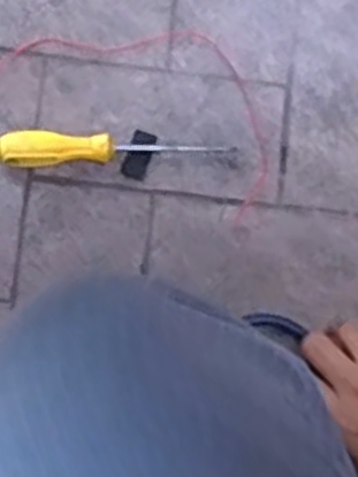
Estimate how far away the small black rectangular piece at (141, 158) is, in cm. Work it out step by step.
Endpoints: (145, 131), (130, 179)
Real span ≈ 4.0 cm
Apparent span = √((145 − 130)² + (179 − 131)²) = 50 px
Focal length ≈ 890 px
Distance from the camera = focal length × real span / apparent span = 890 × 4.0 / 50 = 71.2 cm
